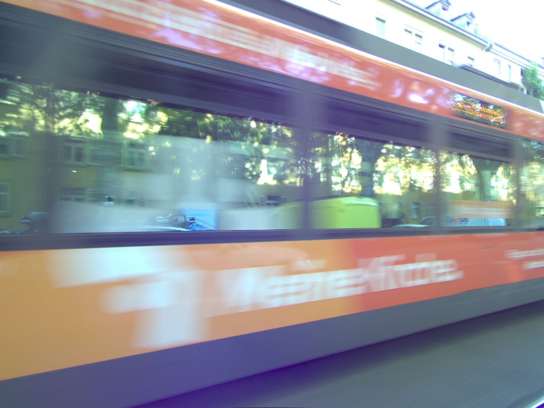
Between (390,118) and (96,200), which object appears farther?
(390,118)

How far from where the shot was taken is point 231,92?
2.41 meters

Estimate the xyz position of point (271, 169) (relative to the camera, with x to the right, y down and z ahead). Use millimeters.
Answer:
(-8, -249, 2529)

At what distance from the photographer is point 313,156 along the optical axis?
2.83 metres

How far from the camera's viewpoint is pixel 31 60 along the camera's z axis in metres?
1.85

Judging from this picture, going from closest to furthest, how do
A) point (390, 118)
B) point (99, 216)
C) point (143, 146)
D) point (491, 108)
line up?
point (99, 216) < point (143, 146) < point (390, 118) < point (491, 108)

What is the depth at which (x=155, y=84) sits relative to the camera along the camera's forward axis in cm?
224

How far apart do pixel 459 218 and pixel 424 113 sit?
4.12 feet

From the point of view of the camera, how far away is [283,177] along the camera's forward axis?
2781 mm

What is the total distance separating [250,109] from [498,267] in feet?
12.9

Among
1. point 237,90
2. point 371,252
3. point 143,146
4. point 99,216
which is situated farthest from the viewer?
point 371,252

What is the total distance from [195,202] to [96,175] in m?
0.63

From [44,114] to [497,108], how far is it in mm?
5018

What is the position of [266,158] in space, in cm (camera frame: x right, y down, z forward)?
(-4, -34, 259)

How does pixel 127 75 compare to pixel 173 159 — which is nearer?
pixel 127 75

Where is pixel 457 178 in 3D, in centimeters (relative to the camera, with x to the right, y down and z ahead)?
(217, -29, 393)

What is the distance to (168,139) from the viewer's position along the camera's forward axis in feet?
7.12

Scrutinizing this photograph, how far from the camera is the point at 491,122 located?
430cm

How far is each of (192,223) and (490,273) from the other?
12.8 feet

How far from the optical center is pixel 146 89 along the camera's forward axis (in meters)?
2.17

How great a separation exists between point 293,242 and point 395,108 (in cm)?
175

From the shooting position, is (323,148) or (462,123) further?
(462,123)

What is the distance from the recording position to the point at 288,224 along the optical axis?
2698 mm
